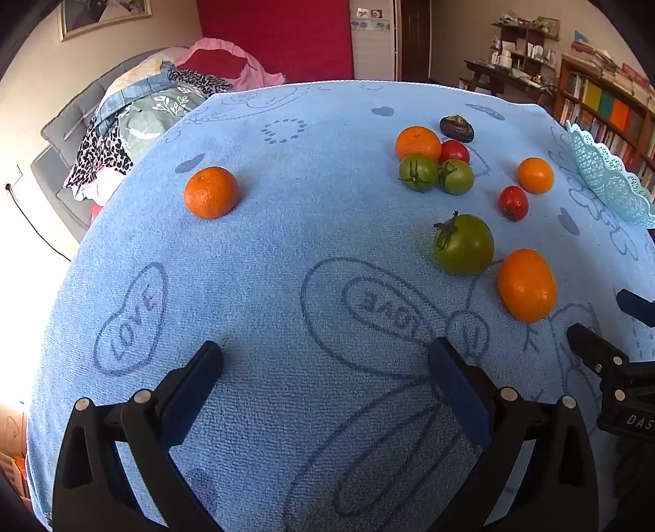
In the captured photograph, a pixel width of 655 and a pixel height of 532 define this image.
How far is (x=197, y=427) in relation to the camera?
0.09 metres

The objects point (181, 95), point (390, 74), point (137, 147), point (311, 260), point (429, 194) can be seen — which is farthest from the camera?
point (390, 74)

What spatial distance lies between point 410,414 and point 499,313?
0.08m

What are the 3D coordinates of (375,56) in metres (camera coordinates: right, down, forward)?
(0.633, -2.686, 2.260)

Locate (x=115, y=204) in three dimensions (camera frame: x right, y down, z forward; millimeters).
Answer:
(-224, -71, 193)

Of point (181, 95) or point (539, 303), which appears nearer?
point (539, 303)

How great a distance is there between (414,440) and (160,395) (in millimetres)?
99

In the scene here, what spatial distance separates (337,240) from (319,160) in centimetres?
9.2

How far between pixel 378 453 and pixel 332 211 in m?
0.14

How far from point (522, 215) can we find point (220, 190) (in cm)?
21.7

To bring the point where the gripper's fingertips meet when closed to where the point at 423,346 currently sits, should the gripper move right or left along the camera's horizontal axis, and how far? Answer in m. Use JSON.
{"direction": "right", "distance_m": 0.047}

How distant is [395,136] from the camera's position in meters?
0.23

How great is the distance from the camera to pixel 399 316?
11.9 cm

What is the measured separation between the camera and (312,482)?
7.4cm

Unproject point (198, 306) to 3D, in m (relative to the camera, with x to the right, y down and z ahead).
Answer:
(-0.069, 0.020, 0.125)

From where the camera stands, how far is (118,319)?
0.12 m

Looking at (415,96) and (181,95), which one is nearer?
(415,96)

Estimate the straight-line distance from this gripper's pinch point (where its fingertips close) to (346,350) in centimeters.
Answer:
2.3

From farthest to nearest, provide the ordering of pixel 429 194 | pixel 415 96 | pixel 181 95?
1. pixel 181 95
2. pixel 415 96
3. pixel 429 194

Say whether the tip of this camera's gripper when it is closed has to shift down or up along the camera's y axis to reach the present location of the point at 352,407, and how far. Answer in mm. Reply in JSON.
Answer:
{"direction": "down", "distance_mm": 23}

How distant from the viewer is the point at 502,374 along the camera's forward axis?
0.10 m

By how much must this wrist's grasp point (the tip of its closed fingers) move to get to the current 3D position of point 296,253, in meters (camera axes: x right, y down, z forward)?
(-0.016, -0.044, 0.011)

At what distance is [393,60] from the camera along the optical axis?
2.32m

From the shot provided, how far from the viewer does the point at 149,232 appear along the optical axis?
0.16 m

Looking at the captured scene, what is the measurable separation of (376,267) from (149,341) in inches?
5.33

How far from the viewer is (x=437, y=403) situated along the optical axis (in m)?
0.09

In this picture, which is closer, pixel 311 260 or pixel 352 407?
pixel 352 407
